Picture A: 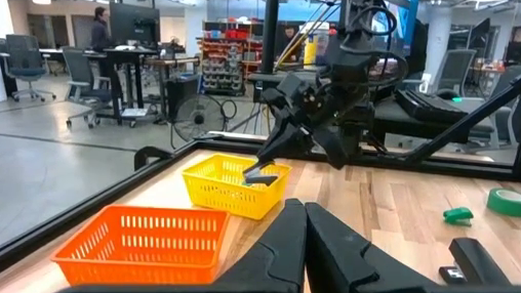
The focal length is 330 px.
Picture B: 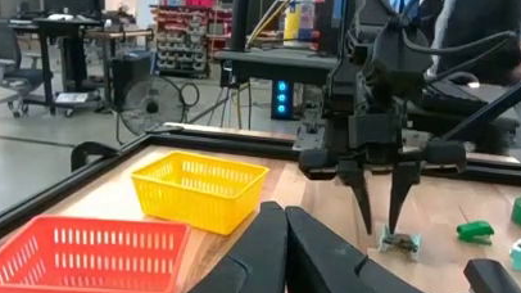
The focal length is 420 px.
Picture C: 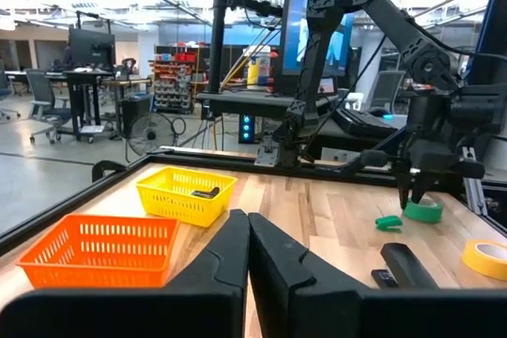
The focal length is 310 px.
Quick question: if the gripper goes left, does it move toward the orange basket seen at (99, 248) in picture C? Yep
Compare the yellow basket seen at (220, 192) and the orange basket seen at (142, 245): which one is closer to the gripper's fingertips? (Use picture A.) orange basket
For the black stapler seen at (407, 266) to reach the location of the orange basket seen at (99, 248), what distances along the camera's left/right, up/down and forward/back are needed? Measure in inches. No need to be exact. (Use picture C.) left 15; up 0; forward 3
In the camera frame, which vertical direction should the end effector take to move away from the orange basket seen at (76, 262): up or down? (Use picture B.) up
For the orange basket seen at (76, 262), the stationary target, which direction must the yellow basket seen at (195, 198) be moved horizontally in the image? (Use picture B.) left
